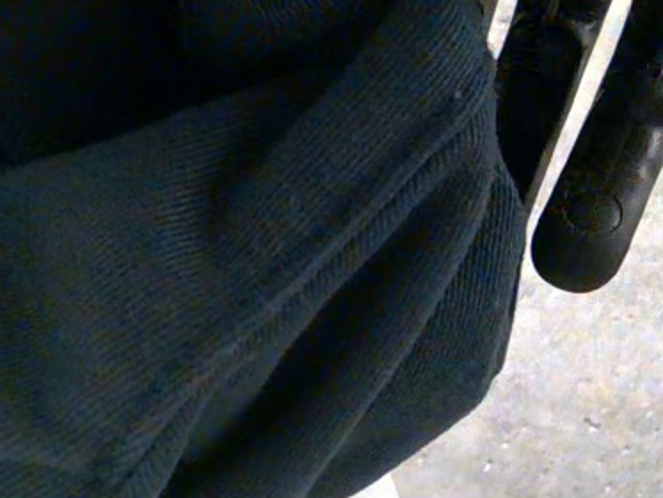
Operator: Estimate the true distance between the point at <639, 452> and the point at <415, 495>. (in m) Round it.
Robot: 0.21 meters
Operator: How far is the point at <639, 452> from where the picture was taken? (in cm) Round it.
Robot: 62 centimeters
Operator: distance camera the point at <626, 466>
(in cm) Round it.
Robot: 63 centimeters
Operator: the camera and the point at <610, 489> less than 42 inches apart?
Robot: Yes
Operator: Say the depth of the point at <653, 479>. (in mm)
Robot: 635 millimeters
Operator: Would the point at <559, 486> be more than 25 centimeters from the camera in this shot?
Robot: Yes
